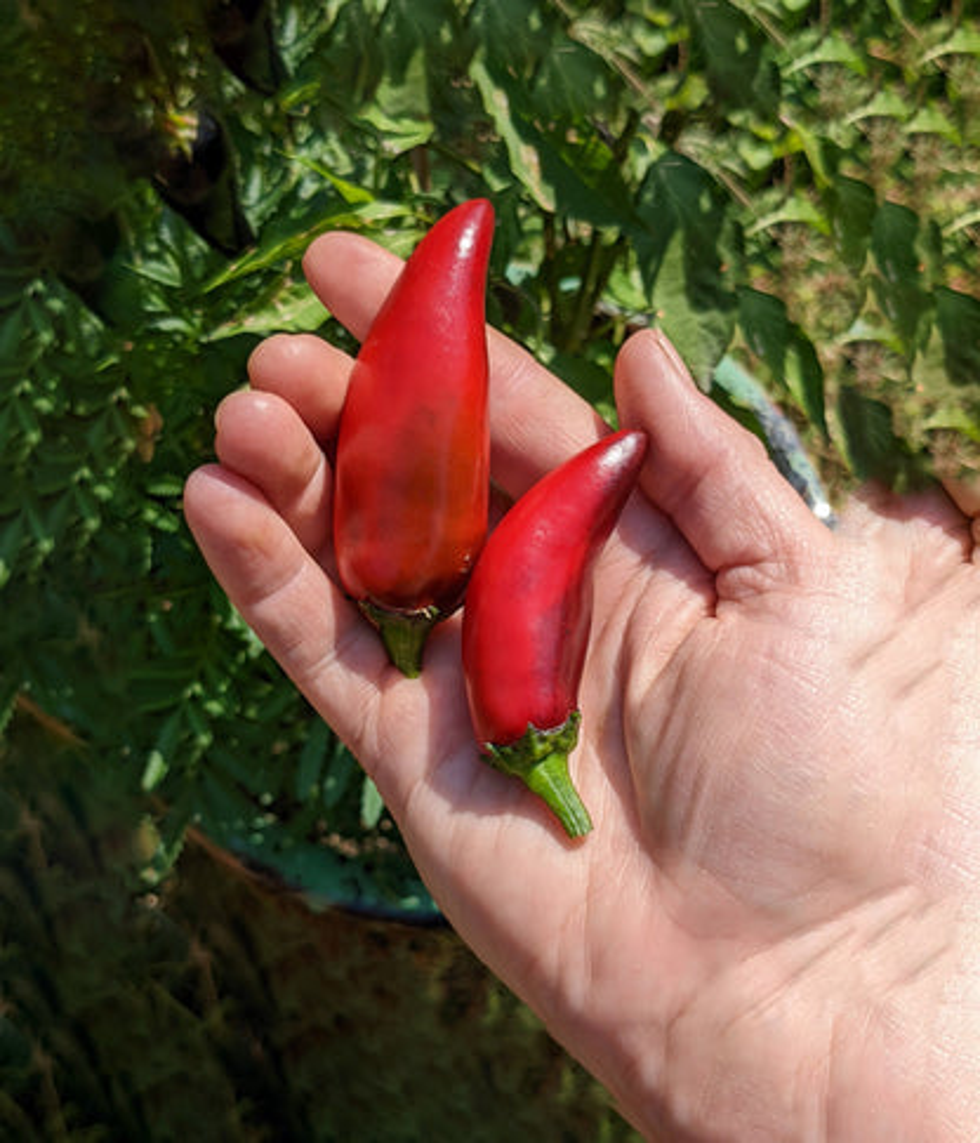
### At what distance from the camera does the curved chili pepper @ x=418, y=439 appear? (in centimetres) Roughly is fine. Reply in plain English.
The distance from the camera to the curved chili pepper @ x=418, y=439 is 36 centimetres.

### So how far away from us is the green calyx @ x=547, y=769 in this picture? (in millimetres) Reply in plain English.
The green calyx @ x=547, y=769 has a depth from the camera of 355 millimetres.

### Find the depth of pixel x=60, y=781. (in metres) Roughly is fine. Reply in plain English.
Seen from the camera, pixel x=60, y=781 lies at a depth of 0.51 metres.

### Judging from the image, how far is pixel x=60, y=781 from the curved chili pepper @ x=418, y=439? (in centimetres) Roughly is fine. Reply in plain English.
The curved chili pepper @ x=418, y=439 lies at a distance from pixel x=60, y=781 of about 19 centimetres.

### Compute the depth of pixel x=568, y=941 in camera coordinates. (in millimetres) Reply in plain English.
Relative to the camera, pixel x=568, y=941 sits at a depth of 355 millimetres.

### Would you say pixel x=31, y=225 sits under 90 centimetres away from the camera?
yes

